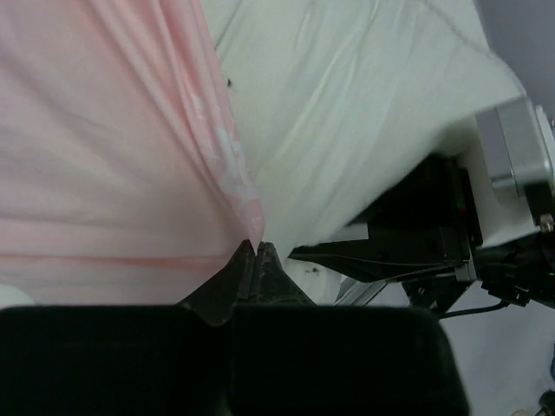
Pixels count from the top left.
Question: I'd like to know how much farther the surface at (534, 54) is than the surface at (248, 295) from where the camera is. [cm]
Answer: 43.7 cm

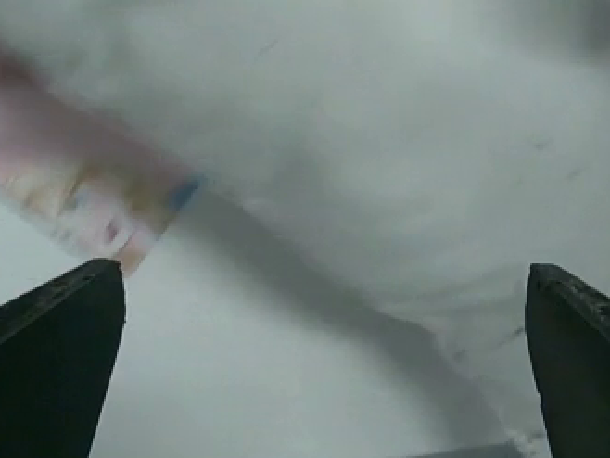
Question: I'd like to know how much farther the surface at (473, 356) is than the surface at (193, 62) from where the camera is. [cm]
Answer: 11.6 cm

